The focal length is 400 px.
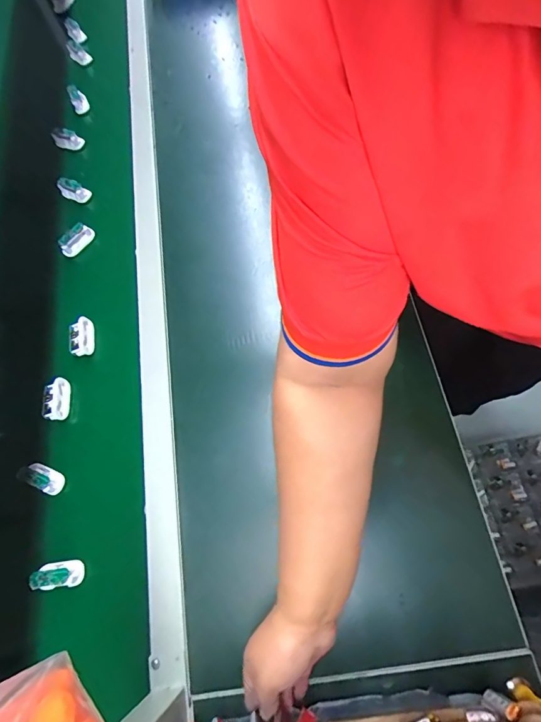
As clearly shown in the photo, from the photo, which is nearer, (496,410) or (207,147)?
(207,147)

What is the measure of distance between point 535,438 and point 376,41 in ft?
3.610

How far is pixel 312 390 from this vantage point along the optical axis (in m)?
0.323

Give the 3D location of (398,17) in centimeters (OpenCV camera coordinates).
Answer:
(5.0, -13.4, 15.5)

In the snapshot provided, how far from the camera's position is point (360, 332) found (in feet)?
0.948

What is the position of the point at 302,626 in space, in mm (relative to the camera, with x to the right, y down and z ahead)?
(27, 219, 329)

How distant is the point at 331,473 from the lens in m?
0.327

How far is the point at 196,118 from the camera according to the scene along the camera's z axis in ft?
2.645

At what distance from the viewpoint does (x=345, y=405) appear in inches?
12.81

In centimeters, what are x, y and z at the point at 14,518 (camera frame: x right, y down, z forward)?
(-45.5, 28.1, 70.9)

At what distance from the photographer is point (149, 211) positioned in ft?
2.203

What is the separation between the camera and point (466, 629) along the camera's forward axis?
1.358ft

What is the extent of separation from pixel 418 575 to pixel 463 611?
0.052m

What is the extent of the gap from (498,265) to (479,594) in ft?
1.217

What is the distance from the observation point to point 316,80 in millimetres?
183

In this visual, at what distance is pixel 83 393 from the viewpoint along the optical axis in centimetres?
58.4

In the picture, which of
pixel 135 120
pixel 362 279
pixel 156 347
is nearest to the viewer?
pixel 362 279

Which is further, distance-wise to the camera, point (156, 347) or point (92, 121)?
point (92, 121)

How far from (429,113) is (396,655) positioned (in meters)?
0.482

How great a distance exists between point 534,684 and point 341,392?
0.360 metres

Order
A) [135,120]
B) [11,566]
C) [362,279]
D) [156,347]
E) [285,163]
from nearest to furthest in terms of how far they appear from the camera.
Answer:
[285,163] < [362,279] < [156,347] < [11,566] < [135,120]

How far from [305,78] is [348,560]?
1.121ft

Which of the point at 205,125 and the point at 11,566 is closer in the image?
the point at 11,566
